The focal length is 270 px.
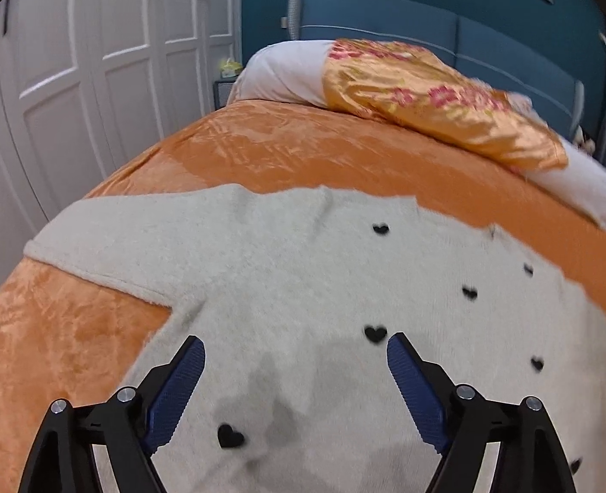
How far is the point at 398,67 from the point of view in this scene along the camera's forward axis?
1.869ft

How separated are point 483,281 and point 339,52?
2.239 ft

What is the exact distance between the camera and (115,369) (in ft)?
0.598

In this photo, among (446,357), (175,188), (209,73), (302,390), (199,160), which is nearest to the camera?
(302,390)

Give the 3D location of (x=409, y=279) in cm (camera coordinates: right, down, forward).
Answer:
(10.1, 3.0, 24.0)

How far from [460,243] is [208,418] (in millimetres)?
311

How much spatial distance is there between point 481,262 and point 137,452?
0.336 m

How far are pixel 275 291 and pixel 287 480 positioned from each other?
148 mm

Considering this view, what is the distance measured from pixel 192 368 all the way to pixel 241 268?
0.479 ft

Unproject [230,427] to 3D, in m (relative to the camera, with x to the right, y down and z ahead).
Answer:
(-0.047, 0.117, 0.142)

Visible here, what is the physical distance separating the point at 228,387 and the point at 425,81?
762mm

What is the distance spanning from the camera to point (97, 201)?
0.957 ft

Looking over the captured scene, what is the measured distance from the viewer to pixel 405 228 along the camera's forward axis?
0.956 ft

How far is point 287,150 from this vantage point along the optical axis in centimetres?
44.5

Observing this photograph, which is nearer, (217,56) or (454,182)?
(454,182)

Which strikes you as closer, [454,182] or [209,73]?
[454,182]

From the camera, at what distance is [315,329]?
0.201 m

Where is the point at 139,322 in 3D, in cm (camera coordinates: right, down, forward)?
(-15.8, 7.1, 21.7)

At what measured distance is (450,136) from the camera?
0.569m

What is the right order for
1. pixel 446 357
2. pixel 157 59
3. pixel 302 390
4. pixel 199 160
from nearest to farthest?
1. pixel 302 390
2. pixel 446 357
3. pixel 199 160
4. pixel 157 59

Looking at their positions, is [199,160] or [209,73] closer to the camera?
[199,160]

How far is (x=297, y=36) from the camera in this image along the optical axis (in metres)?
1.199

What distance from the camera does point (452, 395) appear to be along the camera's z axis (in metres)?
0.064
